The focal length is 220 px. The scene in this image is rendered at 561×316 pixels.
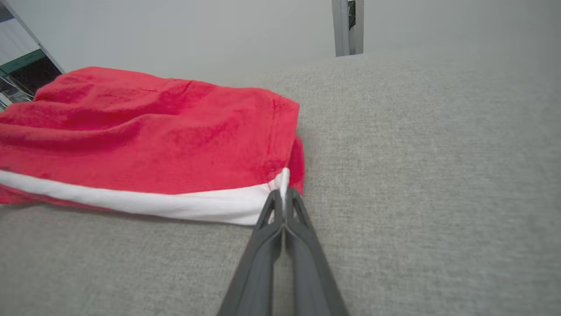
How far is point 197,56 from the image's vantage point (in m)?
0.623

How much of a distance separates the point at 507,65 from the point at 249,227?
247 mm

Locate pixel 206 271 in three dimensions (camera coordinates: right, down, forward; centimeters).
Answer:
(-3.5, 4.5, 10.2)

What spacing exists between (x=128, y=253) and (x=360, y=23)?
23.88 inches

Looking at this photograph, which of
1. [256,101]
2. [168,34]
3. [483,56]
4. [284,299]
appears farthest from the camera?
[168,34]

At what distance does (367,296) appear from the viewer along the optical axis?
0.266ft

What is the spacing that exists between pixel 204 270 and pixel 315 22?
0.582 meters

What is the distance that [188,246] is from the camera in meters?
0.114

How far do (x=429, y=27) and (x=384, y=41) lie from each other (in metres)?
0.092

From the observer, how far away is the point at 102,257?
0.406 feet

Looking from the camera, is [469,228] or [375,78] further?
[375,78]

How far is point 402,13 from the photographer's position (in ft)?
1.491

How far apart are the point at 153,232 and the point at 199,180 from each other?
0.040 meters

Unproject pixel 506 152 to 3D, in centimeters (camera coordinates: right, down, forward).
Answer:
(11.8, -1.2, 10.8)

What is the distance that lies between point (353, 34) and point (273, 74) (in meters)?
0.369

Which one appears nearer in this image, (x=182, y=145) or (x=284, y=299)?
(x=284, y=299)

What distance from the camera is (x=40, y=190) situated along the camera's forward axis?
0.157 meters

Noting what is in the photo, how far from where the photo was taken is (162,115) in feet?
0.559

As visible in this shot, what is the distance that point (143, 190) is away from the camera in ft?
0.468

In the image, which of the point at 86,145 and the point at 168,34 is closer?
the point at 86,145

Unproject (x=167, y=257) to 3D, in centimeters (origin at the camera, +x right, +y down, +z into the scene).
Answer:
(-5.9, 4.3, 11.3)

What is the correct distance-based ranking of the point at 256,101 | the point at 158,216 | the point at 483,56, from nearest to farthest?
the point at 158,216, the point at 256,101, the point at 483,56

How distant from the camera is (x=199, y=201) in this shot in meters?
0.124
